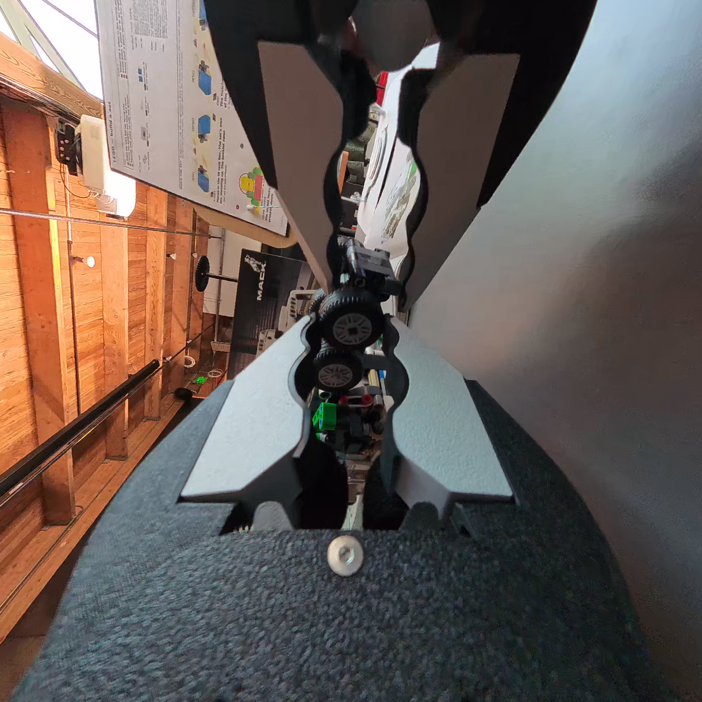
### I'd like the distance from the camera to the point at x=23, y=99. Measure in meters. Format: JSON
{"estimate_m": 2.363}

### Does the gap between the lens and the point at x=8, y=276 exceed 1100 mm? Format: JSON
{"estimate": true}

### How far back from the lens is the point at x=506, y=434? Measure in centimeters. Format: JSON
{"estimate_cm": 7.7}

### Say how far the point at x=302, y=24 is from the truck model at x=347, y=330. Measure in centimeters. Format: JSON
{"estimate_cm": 9.8}

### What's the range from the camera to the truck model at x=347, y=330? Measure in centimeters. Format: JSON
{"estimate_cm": 13.8}

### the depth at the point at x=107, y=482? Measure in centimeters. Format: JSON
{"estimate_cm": 455.1}

